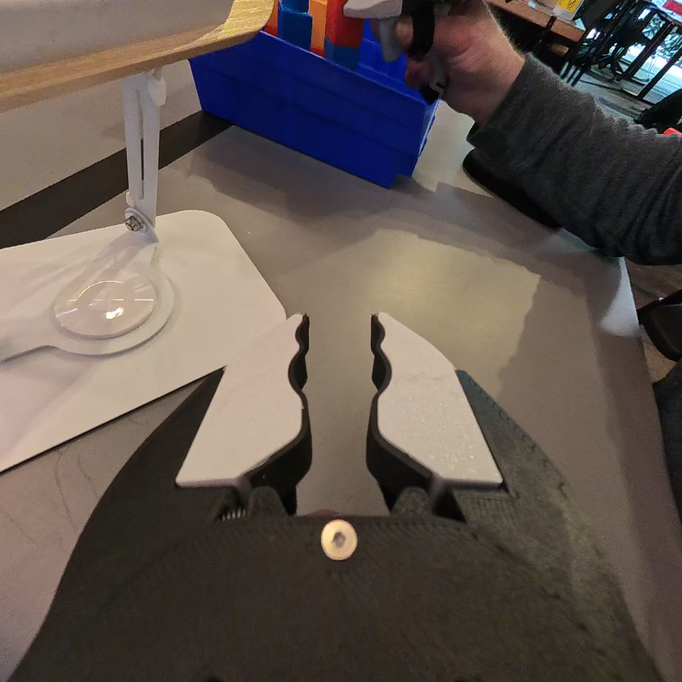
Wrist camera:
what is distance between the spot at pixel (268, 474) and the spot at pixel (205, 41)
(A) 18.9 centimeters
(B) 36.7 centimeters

(A)

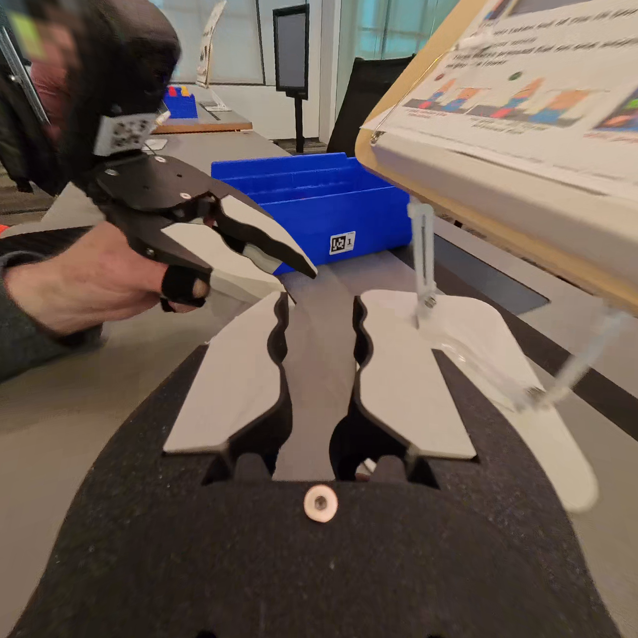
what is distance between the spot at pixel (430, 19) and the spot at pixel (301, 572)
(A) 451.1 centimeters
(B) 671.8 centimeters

(B)

